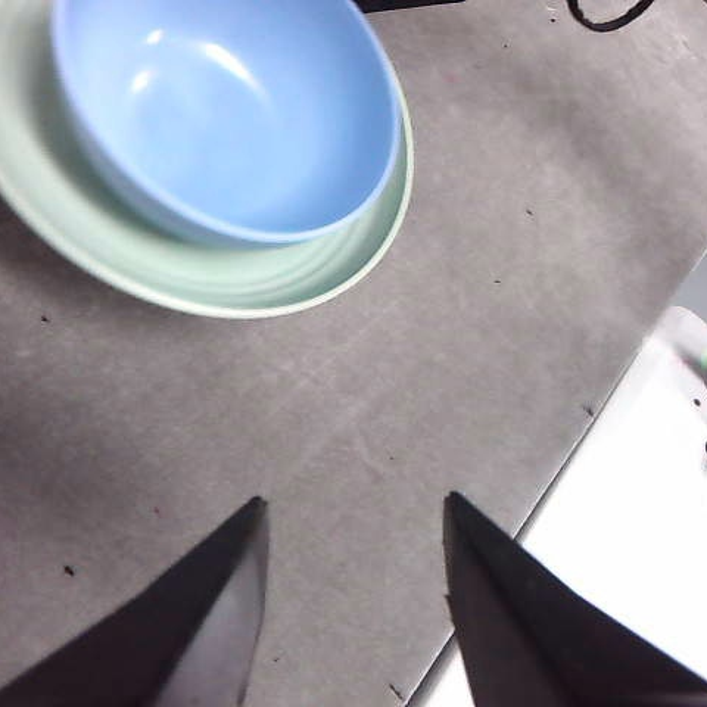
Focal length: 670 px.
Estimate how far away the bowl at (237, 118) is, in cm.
33.5
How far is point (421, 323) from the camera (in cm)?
42.0
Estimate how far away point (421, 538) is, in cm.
35.5
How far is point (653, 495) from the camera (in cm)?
42.7
